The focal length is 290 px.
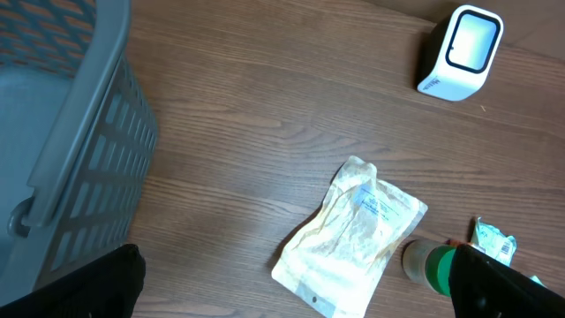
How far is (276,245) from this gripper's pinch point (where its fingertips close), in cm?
34.6

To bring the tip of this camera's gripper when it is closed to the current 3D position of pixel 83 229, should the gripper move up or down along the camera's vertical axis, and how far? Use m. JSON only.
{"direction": "down", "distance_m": 0.023}

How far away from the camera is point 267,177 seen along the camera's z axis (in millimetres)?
441

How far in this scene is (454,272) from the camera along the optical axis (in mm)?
78

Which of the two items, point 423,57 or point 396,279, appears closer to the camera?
point 396,279

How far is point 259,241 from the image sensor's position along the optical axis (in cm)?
42.6

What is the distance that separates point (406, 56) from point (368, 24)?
8.9cm

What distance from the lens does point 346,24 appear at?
498 millimetres

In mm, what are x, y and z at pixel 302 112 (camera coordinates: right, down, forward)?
(30, -77, 464)

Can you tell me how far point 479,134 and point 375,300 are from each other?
0.34m

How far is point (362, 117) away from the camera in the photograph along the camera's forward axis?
47.8 cm

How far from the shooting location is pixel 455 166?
491 mm

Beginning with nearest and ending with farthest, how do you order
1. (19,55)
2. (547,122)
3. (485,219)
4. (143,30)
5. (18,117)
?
1. (19,55)
2. (18,117)
3. (143,30)
4. (485,219)
5. (547,122)

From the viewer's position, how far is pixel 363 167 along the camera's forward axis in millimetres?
450

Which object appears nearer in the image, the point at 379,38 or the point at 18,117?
the point at 18,117

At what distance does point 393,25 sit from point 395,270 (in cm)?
42.1

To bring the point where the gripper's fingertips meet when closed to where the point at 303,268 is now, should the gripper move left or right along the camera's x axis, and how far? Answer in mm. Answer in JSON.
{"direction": "right", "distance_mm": 29}

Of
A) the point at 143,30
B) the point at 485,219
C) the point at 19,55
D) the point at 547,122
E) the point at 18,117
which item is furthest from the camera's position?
the point at 547,122

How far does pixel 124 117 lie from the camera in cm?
26.0

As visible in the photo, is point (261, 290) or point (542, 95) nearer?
point (261, 290)

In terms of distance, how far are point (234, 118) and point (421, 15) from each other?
38.7cm

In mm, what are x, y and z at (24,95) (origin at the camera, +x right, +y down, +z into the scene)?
(-351, -87, 383)

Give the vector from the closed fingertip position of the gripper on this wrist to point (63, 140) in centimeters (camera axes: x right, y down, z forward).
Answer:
(-11.9, -4.5, 5.9)

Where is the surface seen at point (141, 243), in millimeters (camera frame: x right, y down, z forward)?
(-200, 118, 402)

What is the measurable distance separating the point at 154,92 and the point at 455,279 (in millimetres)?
452

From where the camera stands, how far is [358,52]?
49.3 cm

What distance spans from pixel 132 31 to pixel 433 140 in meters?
0.52
